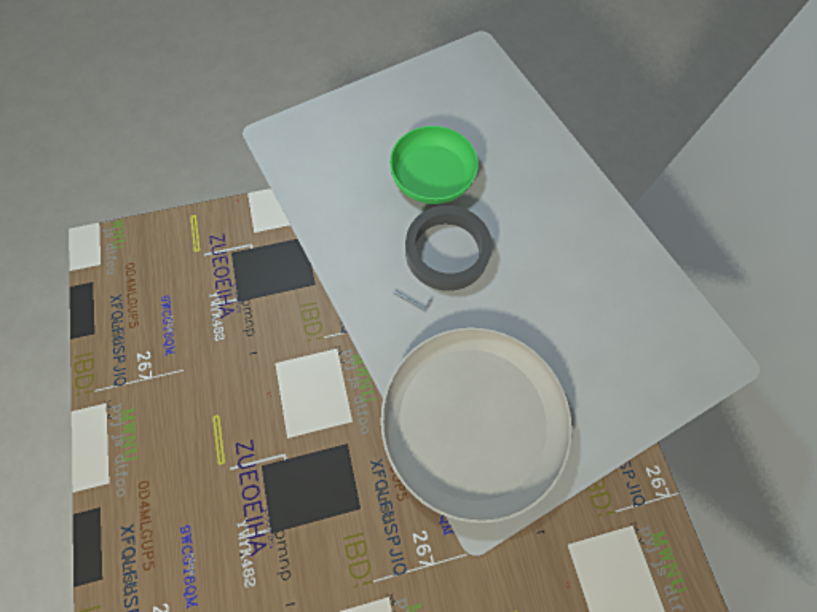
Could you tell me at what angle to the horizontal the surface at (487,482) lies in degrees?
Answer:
0 deg
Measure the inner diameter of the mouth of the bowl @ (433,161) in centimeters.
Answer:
10.2 centimeters
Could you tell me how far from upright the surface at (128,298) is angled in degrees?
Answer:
90 deg
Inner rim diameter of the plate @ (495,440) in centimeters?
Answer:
18.6 centimeters
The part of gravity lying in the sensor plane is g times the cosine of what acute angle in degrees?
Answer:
70 deg
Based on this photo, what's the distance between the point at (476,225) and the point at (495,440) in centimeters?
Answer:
24.0 centimeters
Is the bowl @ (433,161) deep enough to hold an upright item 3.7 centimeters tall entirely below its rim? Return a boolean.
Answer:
False
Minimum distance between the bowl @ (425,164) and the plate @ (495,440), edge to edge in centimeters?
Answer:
15.7 centimeters
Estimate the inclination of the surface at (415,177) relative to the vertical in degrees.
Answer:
90 deg
